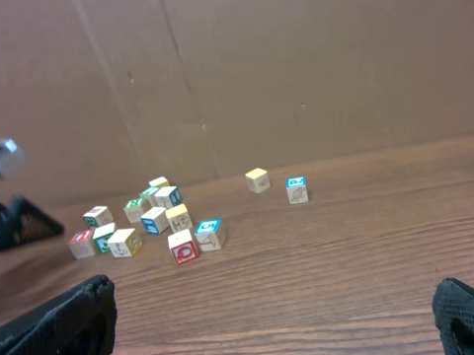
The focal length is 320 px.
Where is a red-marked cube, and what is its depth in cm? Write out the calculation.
Pixel: (183, 249)
Edges: (176, 232), (188, 261)
Span in pixels = sqrt((188 - 176)**2 + (261 - 232)**2) = 31 px
True span ~ 4.0 cm
Distance = focal length * true span / span in pixels = 320 * 4.0 / 31 = 41.3 cm
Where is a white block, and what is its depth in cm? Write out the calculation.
Pixel: (154, 218)
Edges: (152, 207), (157, 233)
Span in pixels = sqrt((157 - 152)**2 + (233 - 207)**2) = 26 px
True span ~ 4.2 cm
Distance = focal length * true span / span in pixels = 320 * 4.2 / 26 = 51.7 cm
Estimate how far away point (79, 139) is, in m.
0.625
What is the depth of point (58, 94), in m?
0.585
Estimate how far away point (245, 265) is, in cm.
39.0
